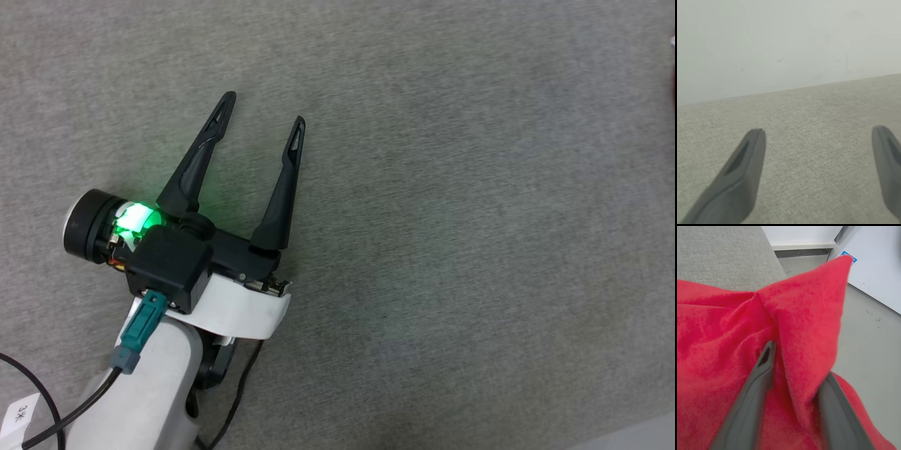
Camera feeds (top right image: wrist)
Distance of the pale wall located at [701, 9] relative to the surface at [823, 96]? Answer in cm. about 23.3 centimetres
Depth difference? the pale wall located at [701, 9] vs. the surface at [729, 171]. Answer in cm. about 32.2 centimetres
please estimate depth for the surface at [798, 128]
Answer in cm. about 23.1 centimetres
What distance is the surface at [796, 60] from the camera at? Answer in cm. about 52.0 centimetres
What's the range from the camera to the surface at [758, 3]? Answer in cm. about 44.0 centimetres
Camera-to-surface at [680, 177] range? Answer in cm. about 17.4 centimetres
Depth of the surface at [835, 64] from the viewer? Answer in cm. about 57.1 centimetres
